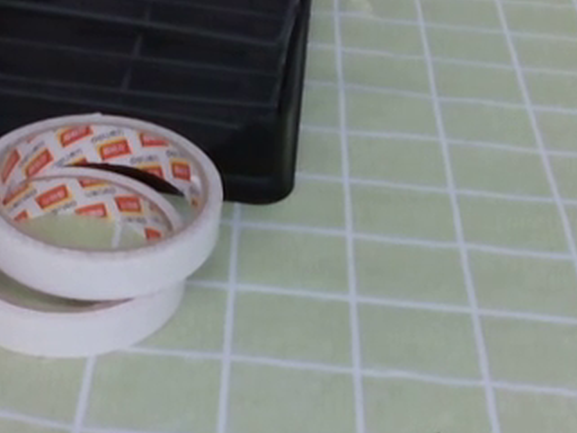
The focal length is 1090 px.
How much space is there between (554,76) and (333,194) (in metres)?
0.183

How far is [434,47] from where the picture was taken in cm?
62.4

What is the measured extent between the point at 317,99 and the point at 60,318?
22.2cm

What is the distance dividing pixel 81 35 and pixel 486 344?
0.245 metres

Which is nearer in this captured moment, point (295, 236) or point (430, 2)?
point (295, 236)

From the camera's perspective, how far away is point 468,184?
1.719 feet

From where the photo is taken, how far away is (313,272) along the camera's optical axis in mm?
457

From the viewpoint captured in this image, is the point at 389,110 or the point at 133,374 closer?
the point at 133,374

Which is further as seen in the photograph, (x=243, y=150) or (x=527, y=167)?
(x=527, y=167)

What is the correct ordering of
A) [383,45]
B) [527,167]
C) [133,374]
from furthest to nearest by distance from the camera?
[383,45] → [527,167] → [133,374]

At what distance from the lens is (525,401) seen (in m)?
0.417

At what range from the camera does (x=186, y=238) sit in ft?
1.315

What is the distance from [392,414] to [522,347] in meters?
0.071

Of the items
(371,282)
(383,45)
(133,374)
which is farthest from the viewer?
(383,45)

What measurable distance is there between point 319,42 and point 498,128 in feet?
0.371

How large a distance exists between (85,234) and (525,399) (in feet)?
0.624

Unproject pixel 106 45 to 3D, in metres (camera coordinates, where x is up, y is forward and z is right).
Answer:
(0.082, 0.526, -0.087)

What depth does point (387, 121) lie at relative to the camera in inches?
21.94

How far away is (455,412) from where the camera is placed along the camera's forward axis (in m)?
0.407

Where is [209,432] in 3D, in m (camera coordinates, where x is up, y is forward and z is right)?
(-0.076, 0.380, -0.028)

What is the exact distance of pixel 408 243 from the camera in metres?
0.482

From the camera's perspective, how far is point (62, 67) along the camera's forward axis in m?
0.507

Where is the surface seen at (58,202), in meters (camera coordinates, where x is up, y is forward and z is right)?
(0.006, 0.460, -0.098)
